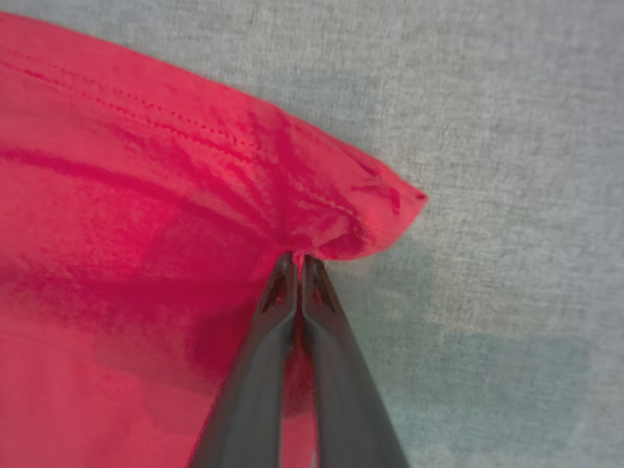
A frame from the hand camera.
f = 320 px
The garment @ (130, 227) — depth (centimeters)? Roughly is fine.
10 centimeters.
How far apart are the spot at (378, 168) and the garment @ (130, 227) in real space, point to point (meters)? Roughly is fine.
0.08 meters.
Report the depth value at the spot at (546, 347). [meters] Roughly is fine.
0.10 meters.
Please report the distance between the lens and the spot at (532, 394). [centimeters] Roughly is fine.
11 centimeters.
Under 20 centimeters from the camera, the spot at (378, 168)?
Yes.
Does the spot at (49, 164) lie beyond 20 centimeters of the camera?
No.
